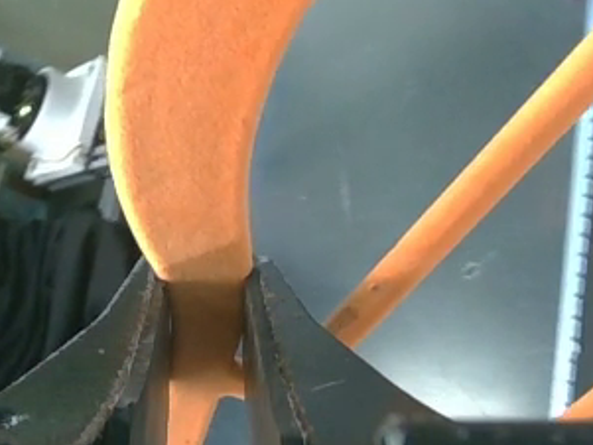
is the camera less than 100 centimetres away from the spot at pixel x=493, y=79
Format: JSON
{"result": true}
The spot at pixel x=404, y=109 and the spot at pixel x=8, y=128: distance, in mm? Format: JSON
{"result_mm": 572}
